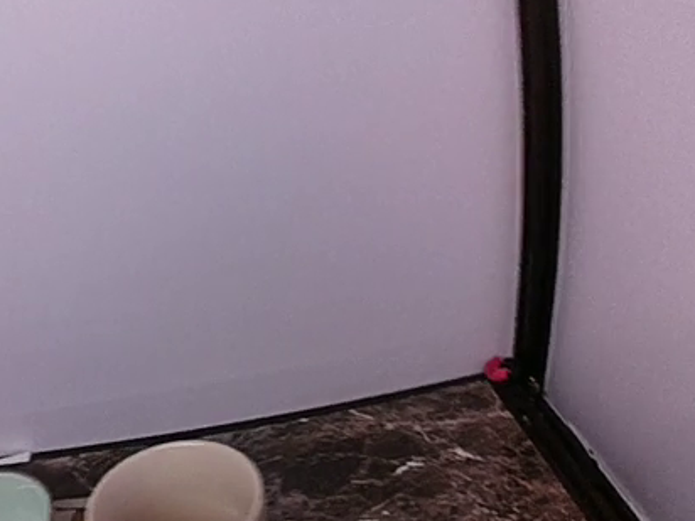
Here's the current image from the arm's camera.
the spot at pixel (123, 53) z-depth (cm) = 41.5
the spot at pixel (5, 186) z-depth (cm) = 42.5
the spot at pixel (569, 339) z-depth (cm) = 54.9
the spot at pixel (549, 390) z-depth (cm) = 60.1
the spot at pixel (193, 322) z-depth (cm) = 51.0
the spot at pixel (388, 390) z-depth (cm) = 58.7
